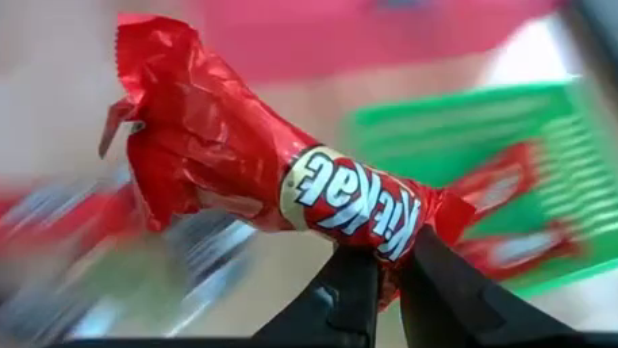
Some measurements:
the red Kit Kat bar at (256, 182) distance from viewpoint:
3.4 in.
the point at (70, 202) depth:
8.9 in.
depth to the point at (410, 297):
3.4 in.
